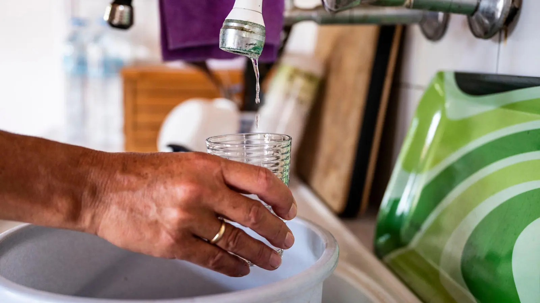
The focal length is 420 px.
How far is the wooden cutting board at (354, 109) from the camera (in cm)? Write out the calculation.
Edge pixels: (368, 26), (333, 212)
Physical size ≈ 33.0 cm
Size in pixels = √((368 − 333)² + (212 − 26)²) = 189 px
Distance from the camera = focal length × physical size / size in pixels = 420 × 33.0 / 189 = 73.3 cm
